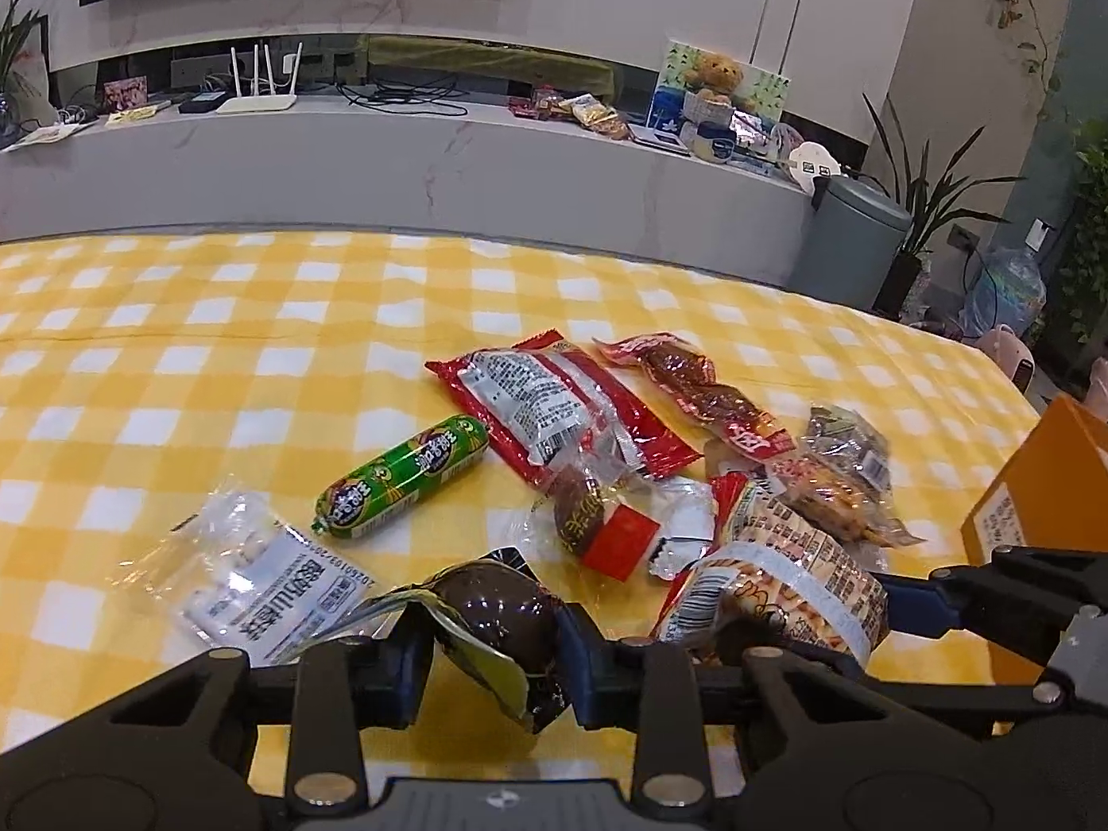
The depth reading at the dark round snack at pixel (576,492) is 22.9 centimeters.
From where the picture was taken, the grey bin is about 117.2 centimeters away.
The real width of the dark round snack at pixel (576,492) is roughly 2.1 centimeters.
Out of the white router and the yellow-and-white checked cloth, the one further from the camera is the white router.
